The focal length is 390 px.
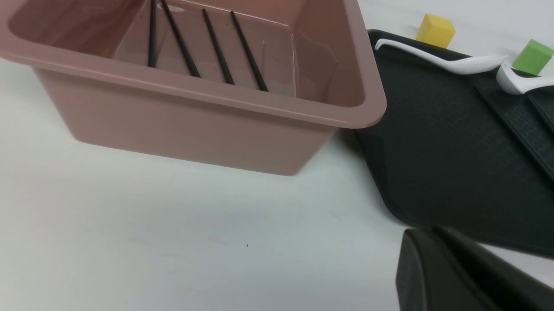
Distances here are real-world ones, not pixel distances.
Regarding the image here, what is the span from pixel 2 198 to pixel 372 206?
0.240 meters

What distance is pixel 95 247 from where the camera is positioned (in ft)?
0.721

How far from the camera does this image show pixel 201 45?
15.21 inches

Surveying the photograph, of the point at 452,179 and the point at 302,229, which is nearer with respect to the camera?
the point at 302,229

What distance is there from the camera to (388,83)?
16.37 inches

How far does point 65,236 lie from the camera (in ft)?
0.719

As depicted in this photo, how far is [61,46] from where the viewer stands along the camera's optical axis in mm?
256

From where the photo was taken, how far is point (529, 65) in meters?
0.541

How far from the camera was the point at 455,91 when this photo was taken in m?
0.436

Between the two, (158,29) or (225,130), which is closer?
(225,130)

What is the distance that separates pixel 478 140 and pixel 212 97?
0.957 feet

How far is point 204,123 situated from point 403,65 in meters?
0.300

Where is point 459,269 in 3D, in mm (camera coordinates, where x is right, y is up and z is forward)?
(43, -26, 93)

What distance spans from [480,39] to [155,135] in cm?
54.2

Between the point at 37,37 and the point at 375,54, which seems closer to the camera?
the point at 37,37

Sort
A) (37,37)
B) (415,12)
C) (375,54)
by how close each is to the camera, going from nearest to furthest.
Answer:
(37,37) → (375,54) → (415,12)

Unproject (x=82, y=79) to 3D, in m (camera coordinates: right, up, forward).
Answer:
(-0.103, 0.043, 0.207)

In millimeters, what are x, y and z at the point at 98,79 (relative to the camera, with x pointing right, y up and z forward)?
(-88, 40, 193)

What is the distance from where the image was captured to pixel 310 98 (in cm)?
34.6

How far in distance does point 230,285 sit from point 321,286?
0.055 m

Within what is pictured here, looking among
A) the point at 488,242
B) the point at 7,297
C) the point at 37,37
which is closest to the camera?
the point at 7,297

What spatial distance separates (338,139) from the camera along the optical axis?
1.115ft

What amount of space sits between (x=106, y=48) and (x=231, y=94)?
18.7cm
